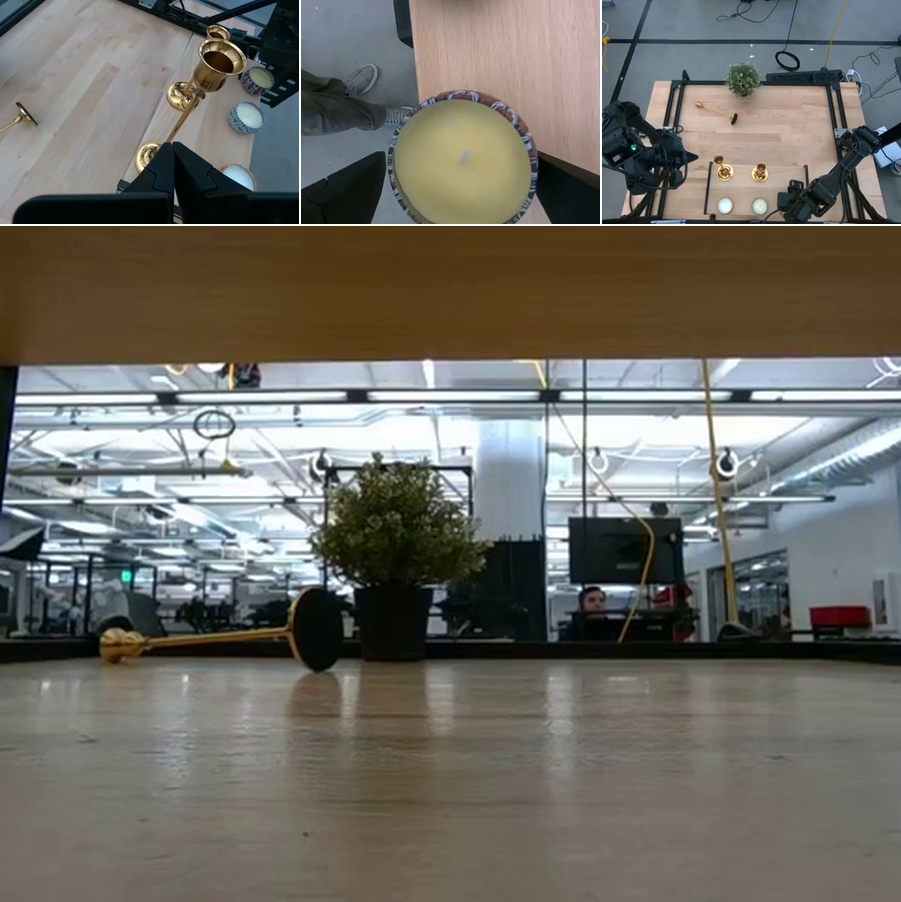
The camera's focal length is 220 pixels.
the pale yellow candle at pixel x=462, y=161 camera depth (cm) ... 8
